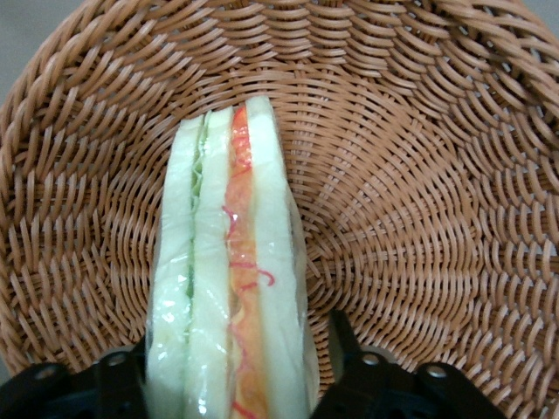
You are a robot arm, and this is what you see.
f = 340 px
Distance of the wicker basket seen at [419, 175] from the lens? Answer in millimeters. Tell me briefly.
It's 177 mm away.
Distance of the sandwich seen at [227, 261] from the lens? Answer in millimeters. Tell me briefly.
It's 113 mm away.
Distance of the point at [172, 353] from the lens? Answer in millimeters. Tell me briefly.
It's 103 mm away.
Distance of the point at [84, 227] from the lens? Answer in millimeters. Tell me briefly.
It's 192 mm away.
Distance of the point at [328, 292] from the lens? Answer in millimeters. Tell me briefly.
It's 195 mm away.
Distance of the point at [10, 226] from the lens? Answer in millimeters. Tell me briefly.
It's 163 mm away.
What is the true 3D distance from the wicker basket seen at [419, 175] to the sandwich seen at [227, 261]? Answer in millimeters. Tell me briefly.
Best guess: 116 mm.
